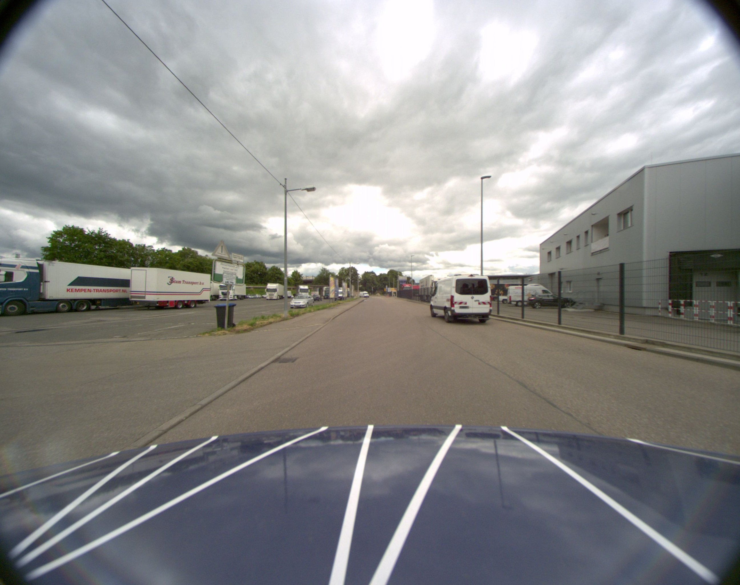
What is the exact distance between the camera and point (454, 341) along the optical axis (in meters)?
8.64

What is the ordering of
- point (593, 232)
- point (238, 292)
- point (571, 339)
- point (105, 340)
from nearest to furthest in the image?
point (571, 339), point (105, 340), point (593, 232), point (238, 292)

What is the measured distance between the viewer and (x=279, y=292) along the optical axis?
64.9 m

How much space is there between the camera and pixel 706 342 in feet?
26.7

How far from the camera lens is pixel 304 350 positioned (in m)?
8.08

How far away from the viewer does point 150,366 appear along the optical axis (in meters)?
6.02

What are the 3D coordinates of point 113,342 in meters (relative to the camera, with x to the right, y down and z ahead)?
(-8.88, 1.61, 8.95)

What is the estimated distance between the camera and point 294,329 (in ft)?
40.1

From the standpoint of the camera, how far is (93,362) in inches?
244

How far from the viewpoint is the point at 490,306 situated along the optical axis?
11272 mm

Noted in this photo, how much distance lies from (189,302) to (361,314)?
2128cm

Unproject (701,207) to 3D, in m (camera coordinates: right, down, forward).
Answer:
(19.94, -5.32, 15.68)

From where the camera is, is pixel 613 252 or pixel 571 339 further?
pixel 613 252

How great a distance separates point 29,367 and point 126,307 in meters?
21.8

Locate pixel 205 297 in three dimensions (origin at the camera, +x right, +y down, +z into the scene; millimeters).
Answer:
(-19682, 281, 30865)

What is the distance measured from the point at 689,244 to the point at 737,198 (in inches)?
127

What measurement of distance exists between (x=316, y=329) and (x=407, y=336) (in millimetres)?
4691

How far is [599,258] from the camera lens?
22.9 m

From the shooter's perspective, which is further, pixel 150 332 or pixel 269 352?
pixel 150 332

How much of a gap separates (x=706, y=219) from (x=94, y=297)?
4483 cm

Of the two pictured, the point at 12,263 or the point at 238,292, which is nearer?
the point at 12,263

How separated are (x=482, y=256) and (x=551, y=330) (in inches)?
354

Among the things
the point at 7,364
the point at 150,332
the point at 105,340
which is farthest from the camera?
the point at 150,332
